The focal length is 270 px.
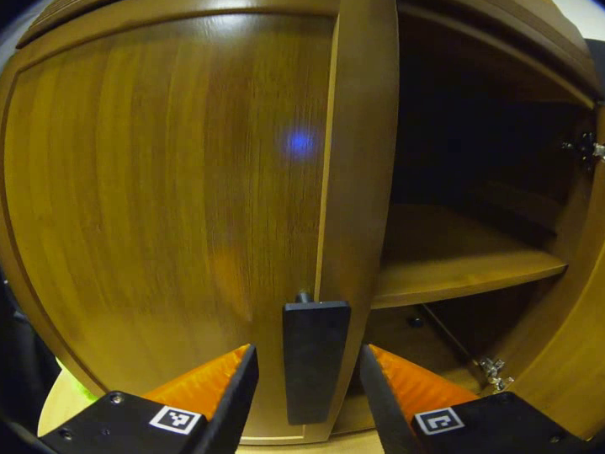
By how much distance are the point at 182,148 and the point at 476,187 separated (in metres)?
0.408

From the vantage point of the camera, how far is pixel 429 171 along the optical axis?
420mm

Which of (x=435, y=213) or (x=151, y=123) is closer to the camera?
(x=151, y=123)

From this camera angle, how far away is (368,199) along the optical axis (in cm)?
11.6

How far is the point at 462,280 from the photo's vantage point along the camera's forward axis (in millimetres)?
169

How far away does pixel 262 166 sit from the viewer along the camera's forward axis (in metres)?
0.107

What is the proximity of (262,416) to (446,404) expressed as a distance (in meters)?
0.187

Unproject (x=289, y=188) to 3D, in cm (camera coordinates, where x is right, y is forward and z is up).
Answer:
(-0.5, 11.3, 1.9)

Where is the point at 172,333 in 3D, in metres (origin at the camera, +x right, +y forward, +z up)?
(-0.078, 0.136, -0.072)

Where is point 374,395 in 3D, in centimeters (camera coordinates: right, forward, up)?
(3.2, 9.6, -8.6)

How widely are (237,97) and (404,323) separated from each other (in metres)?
0.553

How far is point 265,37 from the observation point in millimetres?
84

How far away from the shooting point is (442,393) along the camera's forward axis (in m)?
0.075

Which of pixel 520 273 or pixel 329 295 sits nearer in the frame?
pixel 329 295

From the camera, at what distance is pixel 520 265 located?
7.48 inches

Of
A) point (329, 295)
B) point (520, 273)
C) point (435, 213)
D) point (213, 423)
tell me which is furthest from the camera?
point (435, 213)

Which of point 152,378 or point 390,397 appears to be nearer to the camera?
point 390,397

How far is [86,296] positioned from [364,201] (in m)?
0.170

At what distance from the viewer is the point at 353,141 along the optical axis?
0.347ft

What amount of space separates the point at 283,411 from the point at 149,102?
0.259 metres

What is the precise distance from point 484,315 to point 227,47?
0.479 metres

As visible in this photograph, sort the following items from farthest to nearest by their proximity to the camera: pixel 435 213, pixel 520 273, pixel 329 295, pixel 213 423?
pixel 435 213, pixel 520 273, pixel 329 295, pixel 213 423

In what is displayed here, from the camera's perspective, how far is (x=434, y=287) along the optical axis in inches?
6.37
